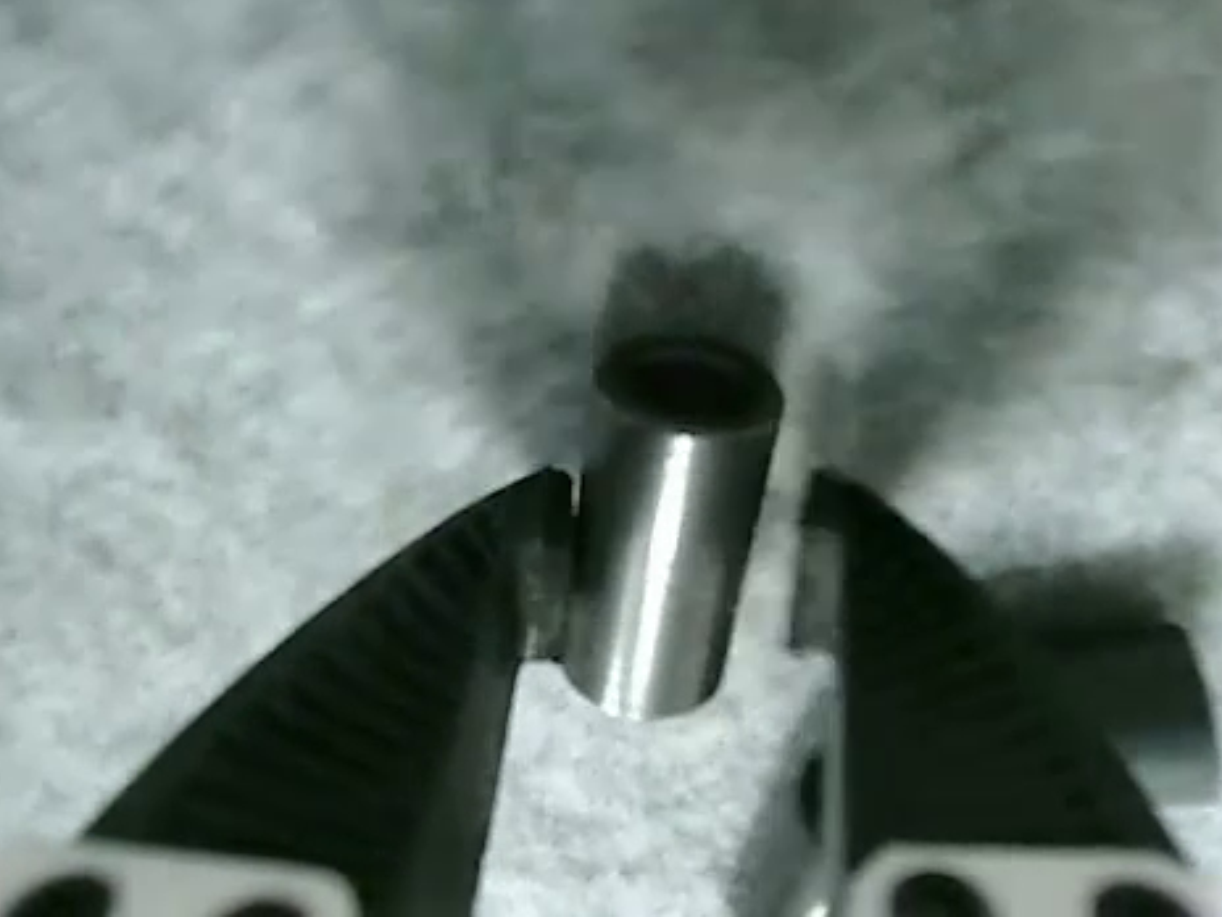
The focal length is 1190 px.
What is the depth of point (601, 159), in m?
0.11
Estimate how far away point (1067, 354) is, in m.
0.11
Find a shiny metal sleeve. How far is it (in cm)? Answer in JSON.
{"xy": [675, 546], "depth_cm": 10.3}
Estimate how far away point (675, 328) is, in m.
0.12
